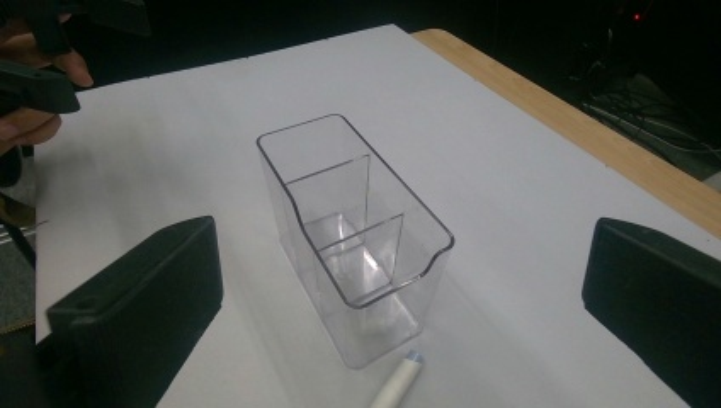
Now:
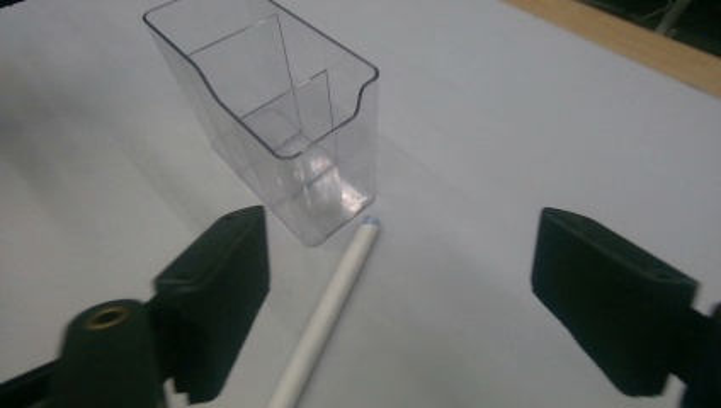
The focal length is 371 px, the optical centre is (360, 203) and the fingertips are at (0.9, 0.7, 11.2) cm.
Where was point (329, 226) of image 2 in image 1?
[373, 353]
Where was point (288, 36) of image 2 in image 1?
[374, 175]
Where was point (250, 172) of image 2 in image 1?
[310, 275]
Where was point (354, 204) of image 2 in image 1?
[402, 335]
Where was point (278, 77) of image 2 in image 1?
[355, 196]
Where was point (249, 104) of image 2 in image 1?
[324, 207]
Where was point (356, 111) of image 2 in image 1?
[425, 270]
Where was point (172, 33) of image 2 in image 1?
[277, 159]
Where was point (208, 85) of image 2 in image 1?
[298, 216]
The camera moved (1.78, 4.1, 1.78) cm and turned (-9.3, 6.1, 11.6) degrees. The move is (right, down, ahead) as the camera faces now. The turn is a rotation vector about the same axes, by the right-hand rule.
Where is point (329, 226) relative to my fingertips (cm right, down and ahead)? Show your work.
Match in image 1: (373, 353)
Lens distortion: small
Without the rotation = (373, 353) rotated by (9.3, -6.1, -11.6) degrees = (356, 285)
Parallax in y = 285 − 226 = 59 px
Pixels from centre = 285 − 203 = 82 px
Depth = (focal length × move down − pixels from centre × move ahead) / parallax = (371 × 4.1 − 82 × 1.78) / 59 = (1521.1 − 145.96) / 59 = 1375.14 / 59 = 23.3 cm
Right of the camera = (x − centre x) × depth / focal length = (329 − 360) × 23.3 / 371 = -1.9 cm
Down from the camera = (y − centre y) × depth / focal length = (226 − 203) × 23.3 / 371 = 1.4 cm
From the fingertips = (right, down, depth) − fingertips = (-1.9, 1.4, 23.3) − (0.9, 0.7, 11.2) = (-2.8, 0.7, 12.1) cm
Between the fingers? no
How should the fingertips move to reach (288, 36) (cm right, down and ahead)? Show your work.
Match in image 1: (374, 175)
Lens distortion: small
Without the rotation = (374, 175) rotated by (9.3, -6.1, -11.6) degrees = (322, 115)
Parallax in y = 115 − 36 = 79 px
Pixels from centre = 115 − 203 = -88 px
Depth = (focal length × move down − pixels from centre × move ahead) / parallax = (371 × 4.1 − (-88) × 1.78) / 79 = (1521.1 − (-156.64)) / 79 = 1677.74 / 79 = 21.2 cm
Right of the camera = (x − centre x) × depth / focal length = (288 − 360) × 21.2 / 371 = -4.1 cm
Down from the camera = (y − centre y) × depth / focal length = (36 − 203) × 21.2 / 371 = -9.5 cm
From the fingertips = (right, down, depth) − fingertips = (-4.1, -9.5, 21.2) − (0.9, 0.7, 11.2) = (-5.0, -10.2, 10.0) cm
Between the fingers? no
